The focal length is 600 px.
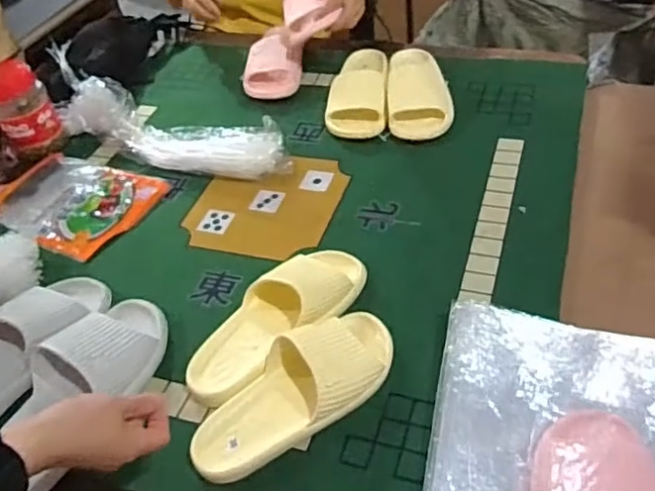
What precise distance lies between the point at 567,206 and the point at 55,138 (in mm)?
806

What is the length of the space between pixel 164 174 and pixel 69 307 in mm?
301

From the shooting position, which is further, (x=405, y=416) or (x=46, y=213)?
(x=46, y=213)

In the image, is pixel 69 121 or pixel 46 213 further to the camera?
pixel 69 121

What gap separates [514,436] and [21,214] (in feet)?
2.465

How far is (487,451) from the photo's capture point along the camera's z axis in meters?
0.564

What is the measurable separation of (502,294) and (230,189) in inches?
17.07

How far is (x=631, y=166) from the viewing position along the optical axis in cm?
82.0

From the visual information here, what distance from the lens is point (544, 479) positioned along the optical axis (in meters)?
0.523

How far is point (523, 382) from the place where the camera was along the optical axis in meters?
0.603

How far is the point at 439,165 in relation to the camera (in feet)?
2.842

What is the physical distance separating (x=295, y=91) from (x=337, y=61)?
103mm

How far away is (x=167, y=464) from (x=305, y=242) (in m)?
0.328

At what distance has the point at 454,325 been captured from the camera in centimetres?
64.2

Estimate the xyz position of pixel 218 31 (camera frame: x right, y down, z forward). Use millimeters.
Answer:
(-233, -461, 1310)

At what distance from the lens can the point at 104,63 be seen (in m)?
1.109

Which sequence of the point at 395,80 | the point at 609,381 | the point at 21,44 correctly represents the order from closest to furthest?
the point at 609,381
the point at 395,80
the point at 21,44

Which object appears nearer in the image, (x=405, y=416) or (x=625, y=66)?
(x=405, y=416)

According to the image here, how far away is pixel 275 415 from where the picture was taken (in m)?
0.628

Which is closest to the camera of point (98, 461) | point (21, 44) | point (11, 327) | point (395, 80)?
point (98, 461)

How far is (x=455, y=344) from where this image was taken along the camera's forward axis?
0.630m

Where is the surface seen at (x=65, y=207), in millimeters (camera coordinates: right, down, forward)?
(-382, -56, 909)

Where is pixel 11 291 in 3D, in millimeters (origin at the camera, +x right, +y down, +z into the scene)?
(-398, 58, 789)
